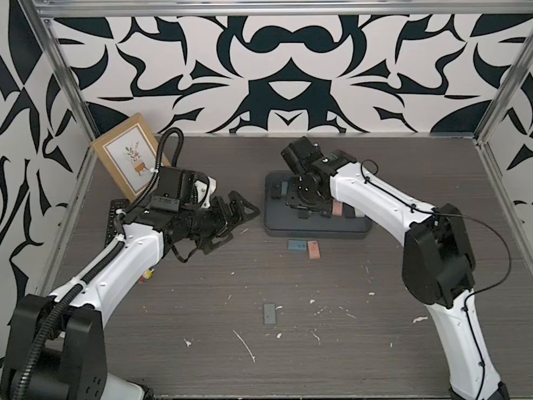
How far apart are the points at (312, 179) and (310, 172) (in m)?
0.01
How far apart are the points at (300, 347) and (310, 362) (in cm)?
3.8
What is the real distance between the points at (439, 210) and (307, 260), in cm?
43.0
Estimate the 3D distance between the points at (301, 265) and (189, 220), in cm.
34.9
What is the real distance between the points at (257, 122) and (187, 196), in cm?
57.4
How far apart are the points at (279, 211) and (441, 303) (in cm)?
51.8
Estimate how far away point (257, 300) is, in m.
0.91
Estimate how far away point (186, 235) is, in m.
0.73
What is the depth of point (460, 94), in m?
1.18
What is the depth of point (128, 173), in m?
1.03
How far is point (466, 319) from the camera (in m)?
0.61
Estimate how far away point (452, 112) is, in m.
1.21
